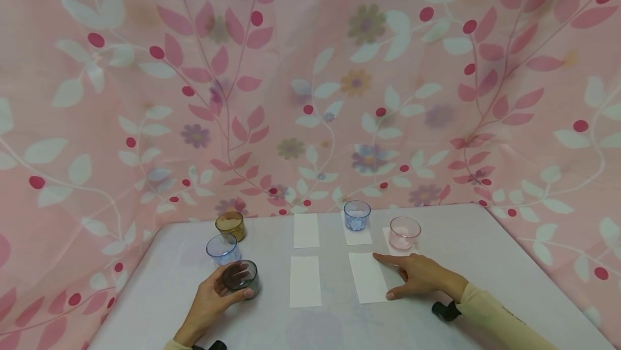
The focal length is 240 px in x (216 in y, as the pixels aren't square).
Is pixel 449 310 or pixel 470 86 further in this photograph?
pixel 470 86

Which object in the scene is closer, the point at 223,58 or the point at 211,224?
the point at 223,58

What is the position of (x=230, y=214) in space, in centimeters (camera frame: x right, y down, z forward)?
(-23.5, 12.9, 69.8)

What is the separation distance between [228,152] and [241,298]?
0.35 m

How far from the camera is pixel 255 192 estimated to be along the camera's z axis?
2.331 ft

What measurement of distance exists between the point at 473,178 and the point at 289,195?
0.54 meters

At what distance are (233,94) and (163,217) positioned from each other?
47.9 cm

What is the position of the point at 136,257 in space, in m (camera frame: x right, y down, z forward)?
(-0.453, 0.237, 0.622)

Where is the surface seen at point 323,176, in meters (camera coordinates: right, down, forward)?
(0.036, 0.004, 0.675)

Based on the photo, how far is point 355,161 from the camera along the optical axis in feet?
2.11

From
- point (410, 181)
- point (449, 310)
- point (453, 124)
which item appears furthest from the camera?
point (410, 181)

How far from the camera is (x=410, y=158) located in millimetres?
639

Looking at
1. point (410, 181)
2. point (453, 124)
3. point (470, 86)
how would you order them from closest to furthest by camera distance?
point (470, 86) → point (453, 124) → point (410, 181)

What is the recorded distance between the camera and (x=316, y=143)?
617 mm

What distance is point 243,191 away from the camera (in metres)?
0.70

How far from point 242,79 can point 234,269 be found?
44.7 cm

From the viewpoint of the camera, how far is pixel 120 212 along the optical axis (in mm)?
526

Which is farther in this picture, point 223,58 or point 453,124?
point 453,124

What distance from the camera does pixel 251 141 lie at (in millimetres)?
557

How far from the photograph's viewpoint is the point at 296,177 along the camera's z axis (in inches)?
26.74

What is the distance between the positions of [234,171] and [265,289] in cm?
32.6

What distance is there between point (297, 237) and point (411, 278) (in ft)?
1.01

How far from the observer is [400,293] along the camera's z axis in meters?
0.51
